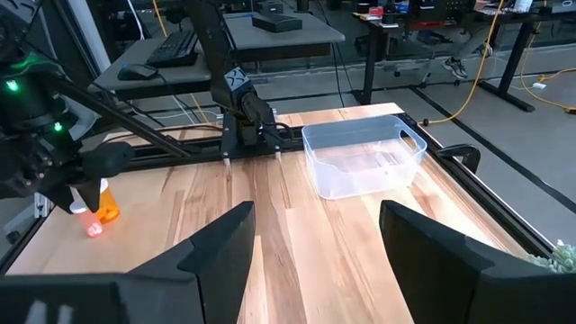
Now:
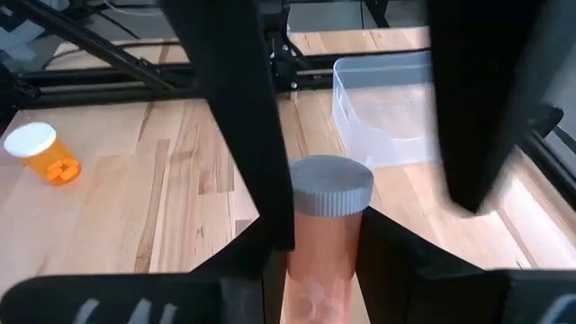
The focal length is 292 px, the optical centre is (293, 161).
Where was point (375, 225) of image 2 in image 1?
on the gripper
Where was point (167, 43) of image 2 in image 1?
[185, 128]
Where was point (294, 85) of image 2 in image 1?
[277, 147]
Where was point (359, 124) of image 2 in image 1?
[318, 164]
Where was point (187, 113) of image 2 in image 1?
[198, 172]
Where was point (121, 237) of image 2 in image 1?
[146, 254]
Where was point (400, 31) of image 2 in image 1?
[361, 108]
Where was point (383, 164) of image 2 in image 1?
[345, 195]
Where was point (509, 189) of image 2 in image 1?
[444, 207]
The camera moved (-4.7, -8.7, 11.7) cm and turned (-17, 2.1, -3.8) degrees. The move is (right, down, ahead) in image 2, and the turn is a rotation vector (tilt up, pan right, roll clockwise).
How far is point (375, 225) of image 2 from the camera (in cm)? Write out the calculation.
Match in image 1: it moves with the camera, so can't triangulate
Estimated depth ≈ 8.2 cm
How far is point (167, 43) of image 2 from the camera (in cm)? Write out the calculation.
Match in image 1: (185, 128)
Lens distortion: small
With the camera's turn undone = (185, 128) rotated by (17, -2.1, 3.8) degrees = (168, 25)
Parallax in y = 25 - 43 = -18 px
Pixels from centre = 25 - 161 = -136 px
Depth = (focal length × move down - pixels from centre × move ahead) / parallax = (292 × (-8.7) - (-136) × 11.7) / (-18) = (-2540.4 - (-1591.2)) / (-18) = -949.2 / (-18) = 52.7 cm
